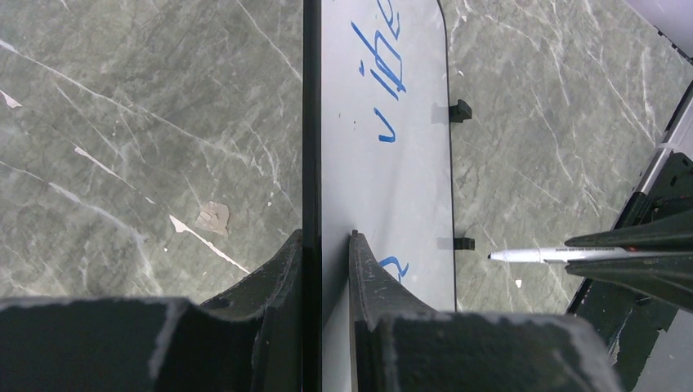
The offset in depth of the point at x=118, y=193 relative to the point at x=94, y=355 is 31.3 cm.
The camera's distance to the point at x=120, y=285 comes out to 33.7 cm.
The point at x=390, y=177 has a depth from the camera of 20.0 cm.
